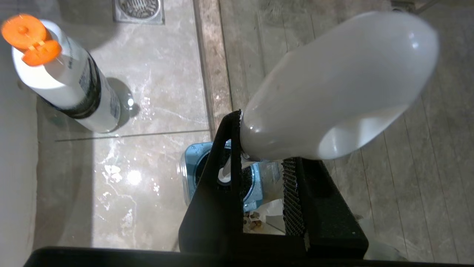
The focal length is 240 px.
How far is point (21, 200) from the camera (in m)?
0.383
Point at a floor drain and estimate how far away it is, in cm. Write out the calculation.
Location: (138, 10)
Opposite edges: (113, 12), (163, 12)
Size in pixels = 163 − 113 = 50 px
Real size ≈ 10.1 cm
Distance from the camera = focal length × real size / size in pixels = 240 × 10.1 / 50 = 48.5 cm
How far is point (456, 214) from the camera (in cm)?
63.2
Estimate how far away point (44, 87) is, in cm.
23.4
